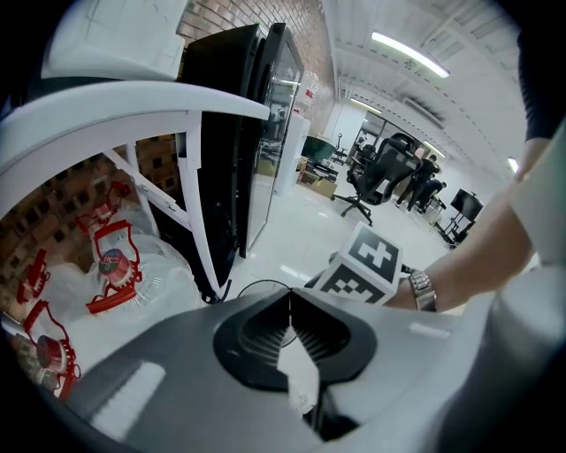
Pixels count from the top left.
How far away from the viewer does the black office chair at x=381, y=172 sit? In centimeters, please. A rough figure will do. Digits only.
112
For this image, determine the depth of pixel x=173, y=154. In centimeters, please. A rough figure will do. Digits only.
50
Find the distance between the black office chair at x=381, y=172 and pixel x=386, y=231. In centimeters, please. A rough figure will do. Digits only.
98
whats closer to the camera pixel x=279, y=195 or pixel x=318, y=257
pixel x=318, y=257
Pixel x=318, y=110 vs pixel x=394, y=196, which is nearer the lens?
pixel x=318, y=110
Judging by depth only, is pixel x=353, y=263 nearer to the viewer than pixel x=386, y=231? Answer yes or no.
yes
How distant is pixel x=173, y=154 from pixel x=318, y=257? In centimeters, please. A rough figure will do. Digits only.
111
